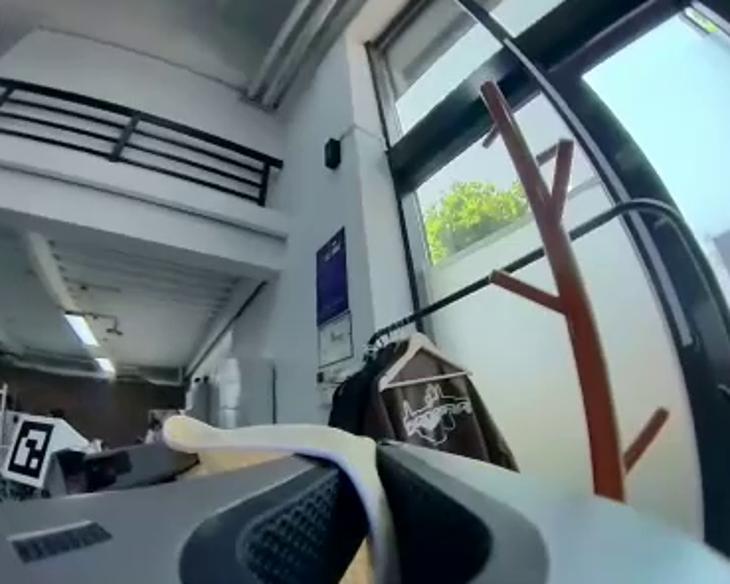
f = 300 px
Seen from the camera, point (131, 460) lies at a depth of 20 centimetres.
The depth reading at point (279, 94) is 307 centimetres.
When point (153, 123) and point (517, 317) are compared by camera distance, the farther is point (153, 123).
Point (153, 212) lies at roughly 178 centimetres from the camera.
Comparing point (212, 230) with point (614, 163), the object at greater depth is point (212, 230).
